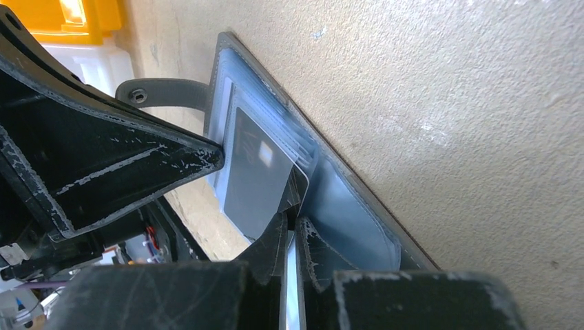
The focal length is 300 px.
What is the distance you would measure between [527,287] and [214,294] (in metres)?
0.093

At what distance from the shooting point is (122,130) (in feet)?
0.468

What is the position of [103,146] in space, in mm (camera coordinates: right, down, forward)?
(-92, -11, 141)

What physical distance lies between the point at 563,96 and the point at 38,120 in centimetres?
17.9

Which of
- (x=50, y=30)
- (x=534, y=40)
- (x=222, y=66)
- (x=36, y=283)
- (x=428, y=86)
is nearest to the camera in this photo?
(x=534, y=40)

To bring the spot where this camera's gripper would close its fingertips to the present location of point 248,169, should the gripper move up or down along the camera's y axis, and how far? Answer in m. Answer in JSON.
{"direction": "up", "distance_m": 0.026}

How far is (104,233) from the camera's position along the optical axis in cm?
37.6

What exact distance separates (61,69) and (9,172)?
56 mm

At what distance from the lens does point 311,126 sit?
12.9 cm

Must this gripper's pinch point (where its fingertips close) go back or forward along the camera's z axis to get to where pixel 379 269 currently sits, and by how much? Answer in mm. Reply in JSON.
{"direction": "back", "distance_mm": 34}

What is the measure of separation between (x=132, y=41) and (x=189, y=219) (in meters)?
0.182

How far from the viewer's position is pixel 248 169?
16.0 centimetres

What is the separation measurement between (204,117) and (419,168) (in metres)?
0.144

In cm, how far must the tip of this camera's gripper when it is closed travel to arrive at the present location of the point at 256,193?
2.8

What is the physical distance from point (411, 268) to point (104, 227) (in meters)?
0.395

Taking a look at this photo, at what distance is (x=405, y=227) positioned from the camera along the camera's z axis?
0.357 ft

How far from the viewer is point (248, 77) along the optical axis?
14.3 centimetres

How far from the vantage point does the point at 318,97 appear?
0.401 ft

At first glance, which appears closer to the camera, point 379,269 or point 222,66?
point 379,269

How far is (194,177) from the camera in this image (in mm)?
167

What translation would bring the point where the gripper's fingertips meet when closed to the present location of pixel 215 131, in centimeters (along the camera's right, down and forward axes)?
(-4.6, -4.8, 2.9)

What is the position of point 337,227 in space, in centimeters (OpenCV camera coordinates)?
(1.7, 2.5, 12.6)

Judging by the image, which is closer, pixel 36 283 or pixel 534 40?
pixel 534 40

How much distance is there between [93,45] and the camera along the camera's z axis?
0.834 ft

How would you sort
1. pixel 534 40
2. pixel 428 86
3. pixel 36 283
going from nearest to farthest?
pixel 534 40, pixel 428 86, pixel 36 283

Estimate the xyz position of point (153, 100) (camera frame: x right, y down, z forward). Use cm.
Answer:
(-8.4, -4.0, 17.3)

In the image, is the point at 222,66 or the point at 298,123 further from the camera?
the point at 222,66
